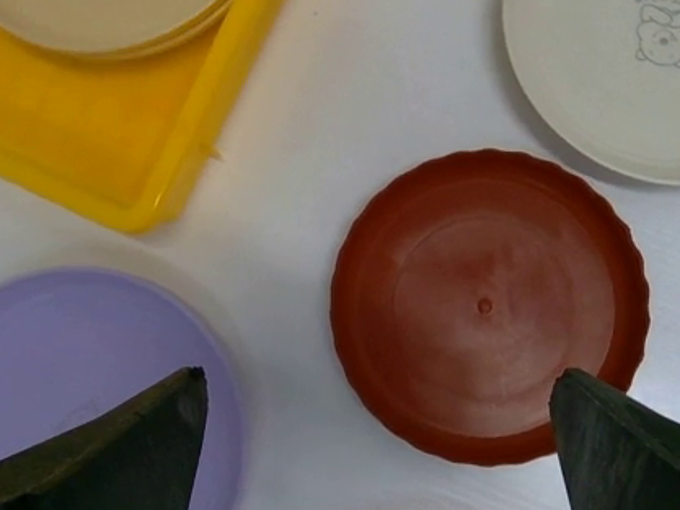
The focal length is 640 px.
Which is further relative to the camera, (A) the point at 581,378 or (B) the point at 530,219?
(B) the point at 530,219

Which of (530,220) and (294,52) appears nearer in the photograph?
(530,220)

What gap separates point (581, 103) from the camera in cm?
36.9

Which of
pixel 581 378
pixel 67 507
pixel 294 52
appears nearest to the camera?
pixel 67 507

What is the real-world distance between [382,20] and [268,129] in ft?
0.314

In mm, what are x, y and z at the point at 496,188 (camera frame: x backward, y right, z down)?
(-365, 90, -38)

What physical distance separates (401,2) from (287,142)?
11.0 cm

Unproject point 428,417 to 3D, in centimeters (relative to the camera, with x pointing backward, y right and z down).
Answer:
(-35.1, 4.9, 9.1)

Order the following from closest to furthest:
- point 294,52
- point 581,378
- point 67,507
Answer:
point 67,507 < point 581,378 < point 294,52

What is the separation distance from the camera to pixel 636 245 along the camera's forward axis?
13.99 inches

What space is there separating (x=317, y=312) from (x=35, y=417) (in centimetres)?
17.4

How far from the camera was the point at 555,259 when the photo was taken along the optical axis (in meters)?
0.357

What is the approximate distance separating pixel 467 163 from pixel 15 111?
0.910ft

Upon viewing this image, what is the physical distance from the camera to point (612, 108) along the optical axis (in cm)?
36.6

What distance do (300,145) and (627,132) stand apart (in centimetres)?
19.1

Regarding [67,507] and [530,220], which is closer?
[67,507]

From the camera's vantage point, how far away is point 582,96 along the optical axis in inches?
14.53

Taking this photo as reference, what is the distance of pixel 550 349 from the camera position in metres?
0.350

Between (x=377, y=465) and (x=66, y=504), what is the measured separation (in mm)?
289

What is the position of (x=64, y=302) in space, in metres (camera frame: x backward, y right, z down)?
(-0.379, -0.158, 0.028)

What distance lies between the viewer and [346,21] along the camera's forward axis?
0.396m

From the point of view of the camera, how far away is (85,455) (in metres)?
0.094

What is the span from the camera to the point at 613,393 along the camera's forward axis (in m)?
0.119
